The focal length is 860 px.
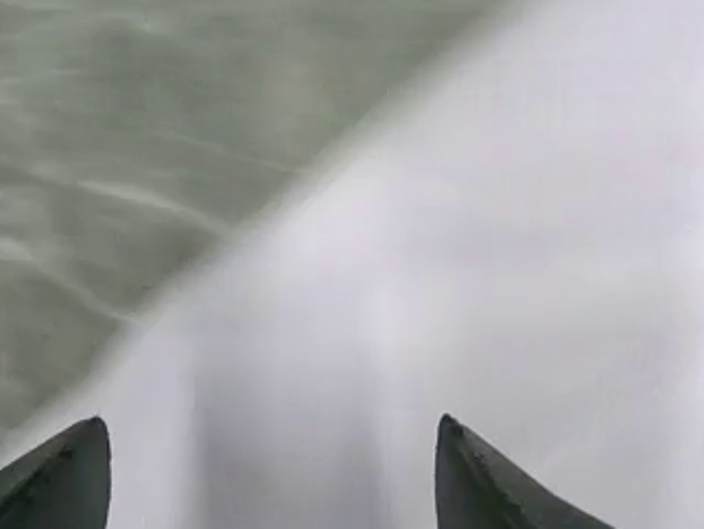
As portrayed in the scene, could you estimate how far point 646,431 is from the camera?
21.9 cm

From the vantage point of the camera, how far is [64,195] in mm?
190

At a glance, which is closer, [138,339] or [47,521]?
[47,521]

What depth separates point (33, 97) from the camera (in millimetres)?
184

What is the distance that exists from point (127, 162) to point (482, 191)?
7.9 cm

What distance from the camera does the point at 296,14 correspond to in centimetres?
18.3

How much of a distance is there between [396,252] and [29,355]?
0.297ft

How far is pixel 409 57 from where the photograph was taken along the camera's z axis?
18.8cm

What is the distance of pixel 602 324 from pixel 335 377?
65mm

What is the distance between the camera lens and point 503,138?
0.638ft

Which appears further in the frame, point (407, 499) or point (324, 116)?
point (407, 499)

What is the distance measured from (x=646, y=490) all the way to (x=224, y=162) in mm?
136

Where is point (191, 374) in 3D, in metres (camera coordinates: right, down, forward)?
(-0.039, 0.027, 0.205)

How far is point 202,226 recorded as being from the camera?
0.195 m

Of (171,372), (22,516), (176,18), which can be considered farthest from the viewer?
(171,372)

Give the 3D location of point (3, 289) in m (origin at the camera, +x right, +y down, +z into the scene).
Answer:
(-0.081, 0.006, 0.195)

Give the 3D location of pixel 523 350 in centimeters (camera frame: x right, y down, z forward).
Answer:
(4.1, 2.1, 21.0)

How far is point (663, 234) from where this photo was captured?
0.204 meters

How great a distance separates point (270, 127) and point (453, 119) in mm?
40

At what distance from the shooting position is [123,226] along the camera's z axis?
0.634ft

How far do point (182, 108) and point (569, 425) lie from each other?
12.1 centimetres

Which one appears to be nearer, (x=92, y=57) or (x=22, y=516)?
(x=22, y=516)

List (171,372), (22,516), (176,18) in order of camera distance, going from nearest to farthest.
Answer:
(22,516), (176,18), (171,372)
